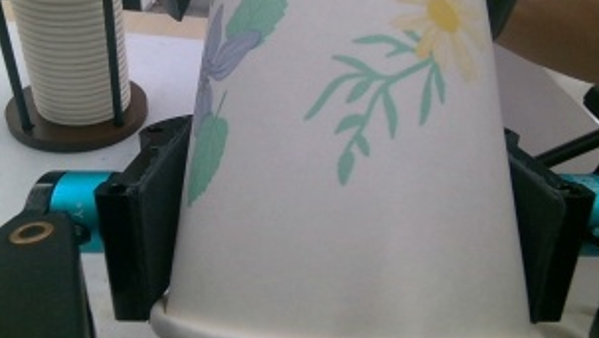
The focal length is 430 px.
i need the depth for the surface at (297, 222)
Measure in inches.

2.4 in

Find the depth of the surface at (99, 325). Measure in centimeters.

22.0 cm

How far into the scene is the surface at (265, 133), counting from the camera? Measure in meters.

0.065 m

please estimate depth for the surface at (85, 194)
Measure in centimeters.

7.8 cm

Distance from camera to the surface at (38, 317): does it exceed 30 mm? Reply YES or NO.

YES

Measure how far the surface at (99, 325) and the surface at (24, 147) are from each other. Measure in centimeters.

16.7 cm

